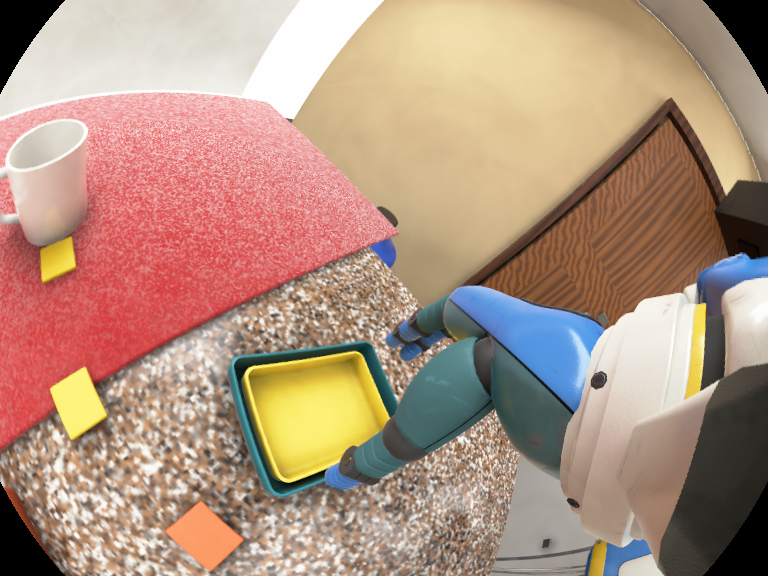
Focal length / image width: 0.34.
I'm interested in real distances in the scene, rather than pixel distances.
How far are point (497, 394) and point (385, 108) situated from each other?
1.583 m

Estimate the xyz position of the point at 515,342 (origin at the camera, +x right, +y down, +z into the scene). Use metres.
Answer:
(0.038, 0.016, 0.066)

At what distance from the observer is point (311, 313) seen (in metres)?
0.301

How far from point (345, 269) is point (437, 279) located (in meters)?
1.155

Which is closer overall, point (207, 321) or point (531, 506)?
point (207, 321)

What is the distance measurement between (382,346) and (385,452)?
0.828ft

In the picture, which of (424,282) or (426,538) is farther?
(424,282)

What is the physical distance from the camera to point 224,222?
27.7cm

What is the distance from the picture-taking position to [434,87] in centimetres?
107.9

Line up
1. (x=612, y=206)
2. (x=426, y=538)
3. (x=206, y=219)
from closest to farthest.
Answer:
(x=426, y=538) → (x=206, y=219) → (x=612, y=206)

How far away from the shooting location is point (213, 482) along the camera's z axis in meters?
0.130

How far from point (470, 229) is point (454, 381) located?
133.6cm

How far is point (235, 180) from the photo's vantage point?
33.0 centimetres

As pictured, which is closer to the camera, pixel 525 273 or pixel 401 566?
pixel 401 566

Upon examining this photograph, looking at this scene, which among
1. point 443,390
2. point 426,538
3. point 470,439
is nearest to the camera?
point 443,390

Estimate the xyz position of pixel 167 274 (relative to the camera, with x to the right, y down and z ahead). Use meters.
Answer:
(-0.215, -0.013, 0.194)

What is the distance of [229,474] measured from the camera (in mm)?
143

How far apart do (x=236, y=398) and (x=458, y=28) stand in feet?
5.693

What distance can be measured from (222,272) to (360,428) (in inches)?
8.67

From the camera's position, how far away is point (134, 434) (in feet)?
0.355

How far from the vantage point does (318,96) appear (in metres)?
1.379

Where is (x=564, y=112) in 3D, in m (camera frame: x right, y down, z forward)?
(0.878, -0.853, 0.836)

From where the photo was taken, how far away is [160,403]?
0.455ft
